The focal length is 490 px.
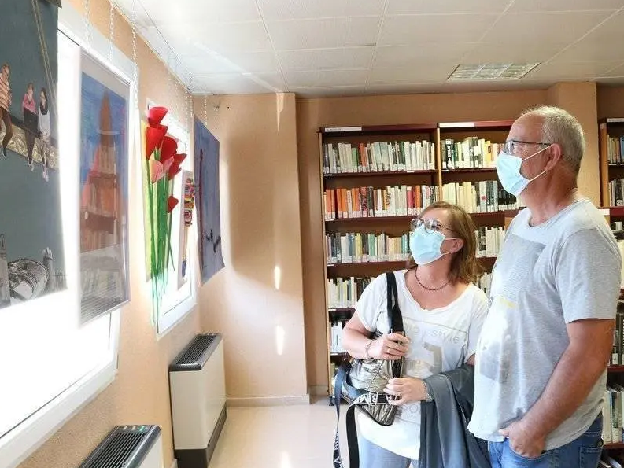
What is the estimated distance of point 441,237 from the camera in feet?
5.60

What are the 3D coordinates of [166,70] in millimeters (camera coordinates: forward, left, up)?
(3315, 1000, 1124)

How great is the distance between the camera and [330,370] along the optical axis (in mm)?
4510

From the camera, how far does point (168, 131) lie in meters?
3.42

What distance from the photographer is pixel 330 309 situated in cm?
436

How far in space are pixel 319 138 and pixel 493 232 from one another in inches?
69.2

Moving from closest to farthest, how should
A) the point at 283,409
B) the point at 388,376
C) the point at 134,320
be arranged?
the point at 388,376 → the point at 134,320 → the point at 283,409

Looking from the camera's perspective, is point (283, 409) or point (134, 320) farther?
point (283, 409)

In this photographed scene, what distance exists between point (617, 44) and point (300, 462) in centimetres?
355

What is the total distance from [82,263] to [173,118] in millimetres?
2190

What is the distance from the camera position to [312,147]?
4.58m

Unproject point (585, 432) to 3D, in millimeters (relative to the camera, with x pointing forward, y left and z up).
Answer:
(1315, -734, -533)

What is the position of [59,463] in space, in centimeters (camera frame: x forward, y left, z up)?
(171, 88, -80)

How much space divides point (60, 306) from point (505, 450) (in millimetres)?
1605

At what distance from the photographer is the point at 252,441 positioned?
365 cm

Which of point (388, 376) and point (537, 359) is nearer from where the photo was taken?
point (537, 359)

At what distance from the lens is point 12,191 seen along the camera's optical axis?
3.66ft

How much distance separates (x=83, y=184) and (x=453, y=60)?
2892 mm

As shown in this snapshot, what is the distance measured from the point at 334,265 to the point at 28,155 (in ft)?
11.4

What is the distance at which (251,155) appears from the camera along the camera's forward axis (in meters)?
4.34

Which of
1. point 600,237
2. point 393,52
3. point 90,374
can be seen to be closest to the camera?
point 600,237

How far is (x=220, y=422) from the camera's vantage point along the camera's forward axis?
12.6ft

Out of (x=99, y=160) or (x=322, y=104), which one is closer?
(x=99, y=160)
